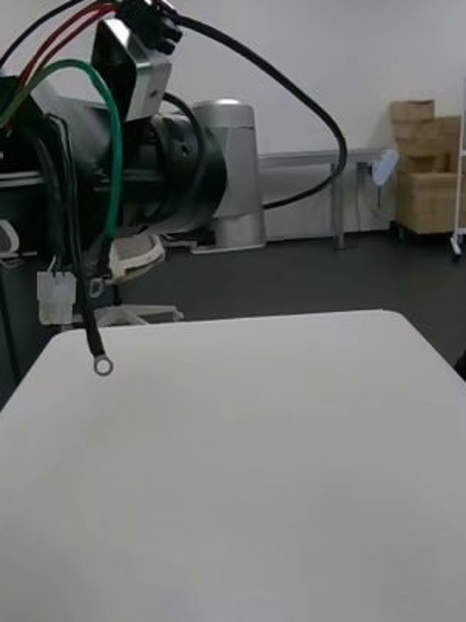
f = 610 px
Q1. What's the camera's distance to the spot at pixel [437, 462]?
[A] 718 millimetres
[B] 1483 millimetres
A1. A

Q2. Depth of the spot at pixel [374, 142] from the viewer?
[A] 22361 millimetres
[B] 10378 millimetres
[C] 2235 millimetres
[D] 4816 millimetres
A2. D

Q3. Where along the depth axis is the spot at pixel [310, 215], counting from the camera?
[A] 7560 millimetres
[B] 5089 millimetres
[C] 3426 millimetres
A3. B

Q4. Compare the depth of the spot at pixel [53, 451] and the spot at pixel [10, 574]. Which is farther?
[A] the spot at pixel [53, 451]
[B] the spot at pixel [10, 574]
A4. A

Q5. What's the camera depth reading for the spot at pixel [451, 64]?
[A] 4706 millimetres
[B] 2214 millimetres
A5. A

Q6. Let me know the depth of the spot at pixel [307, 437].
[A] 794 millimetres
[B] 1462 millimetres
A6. A

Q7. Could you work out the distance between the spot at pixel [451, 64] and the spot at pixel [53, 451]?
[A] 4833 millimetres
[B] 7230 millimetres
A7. A

